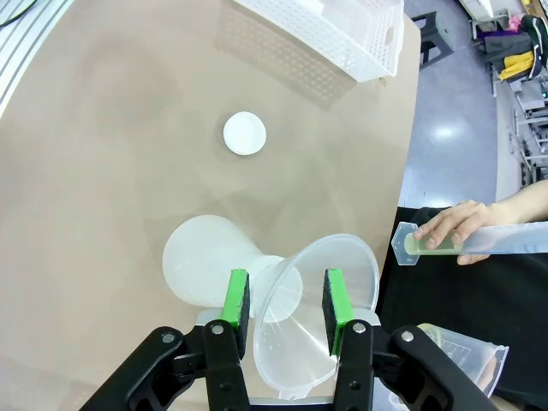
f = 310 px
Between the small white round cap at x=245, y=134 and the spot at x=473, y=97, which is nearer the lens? The small white round cap at x=245, y=134
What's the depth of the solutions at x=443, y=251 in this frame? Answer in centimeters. 35.0cm
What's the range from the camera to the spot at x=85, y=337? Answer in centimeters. 27.7cm
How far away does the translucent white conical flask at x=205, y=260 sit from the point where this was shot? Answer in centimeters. 34.4cm
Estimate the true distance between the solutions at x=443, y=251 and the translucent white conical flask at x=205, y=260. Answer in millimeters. 292mm
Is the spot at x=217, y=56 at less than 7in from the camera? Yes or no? No
